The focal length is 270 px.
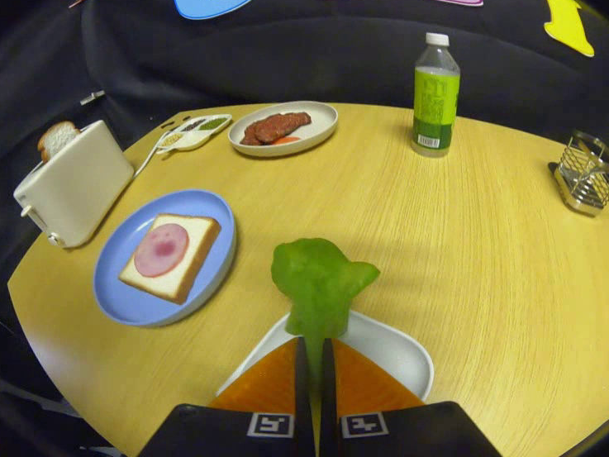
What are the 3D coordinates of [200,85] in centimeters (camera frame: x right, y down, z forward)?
(-32.6, -50.5, 68.2)

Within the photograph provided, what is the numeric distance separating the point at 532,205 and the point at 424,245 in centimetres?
18.4

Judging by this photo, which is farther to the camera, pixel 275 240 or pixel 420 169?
pixel 420 169

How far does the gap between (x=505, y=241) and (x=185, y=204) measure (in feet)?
1.284

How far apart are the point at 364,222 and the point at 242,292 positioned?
15.2 centimetres

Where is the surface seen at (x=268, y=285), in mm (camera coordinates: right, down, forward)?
(-34, 62, 252)

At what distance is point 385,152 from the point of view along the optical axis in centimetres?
38.0

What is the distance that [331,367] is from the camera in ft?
0.355

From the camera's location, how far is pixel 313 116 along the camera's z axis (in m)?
0.490

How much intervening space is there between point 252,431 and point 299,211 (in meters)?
0.277

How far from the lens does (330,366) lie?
0.357 feet

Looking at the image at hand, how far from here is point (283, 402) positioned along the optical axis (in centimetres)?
7.8

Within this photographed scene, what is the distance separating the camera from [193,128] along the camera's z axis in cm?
56.0

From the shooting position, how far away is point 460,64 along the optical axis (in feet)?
1.316

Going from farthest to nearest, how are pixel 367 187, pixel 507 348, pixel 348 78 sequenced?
pixel 348 78 > pixel 367 187 > pixel 507 348

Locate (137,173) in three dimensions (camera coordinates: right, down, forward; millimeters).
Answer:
(-352, -133, 483)

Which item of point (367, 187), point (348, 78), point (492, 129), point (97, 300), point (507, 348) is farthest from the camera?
point (348, 78)

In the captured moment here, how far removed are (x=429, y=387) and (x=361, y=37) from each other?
0.670 m

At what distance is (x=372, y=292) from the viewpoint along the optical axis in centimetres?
22.8

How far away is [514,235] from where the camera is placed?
9.29 inches

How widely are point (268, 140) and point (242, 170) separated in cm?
7.5

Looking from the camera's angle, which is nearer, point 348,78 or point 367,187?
point 367,187

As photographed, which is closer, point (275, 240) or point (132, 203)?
point (275, 240)
